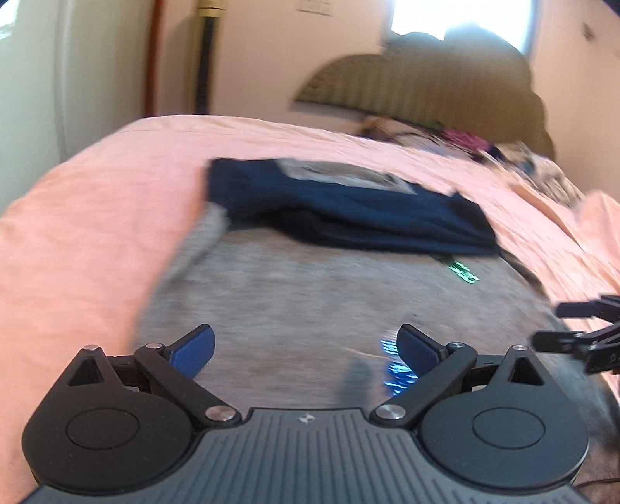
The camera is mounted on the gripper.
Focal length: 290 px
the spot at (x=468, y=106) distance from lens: 1.38 metres
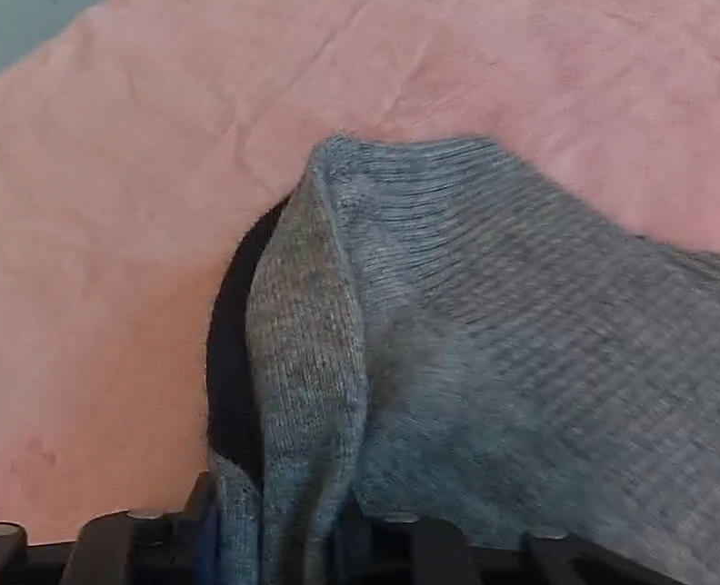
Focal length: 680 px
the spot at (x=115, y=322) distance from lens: 0.25 metres
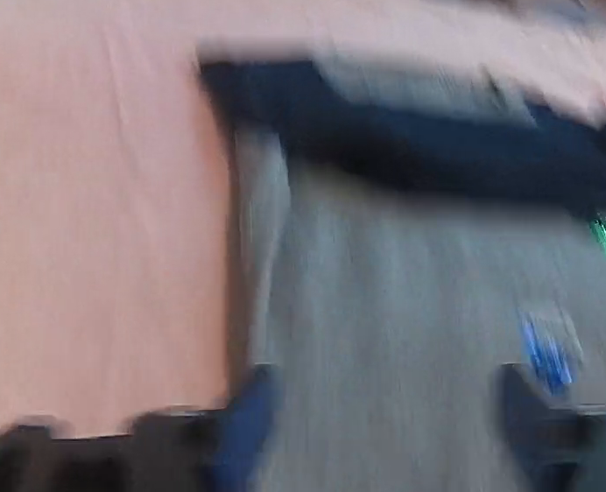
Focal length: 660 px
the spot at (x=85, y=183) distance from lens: 0.35 metres
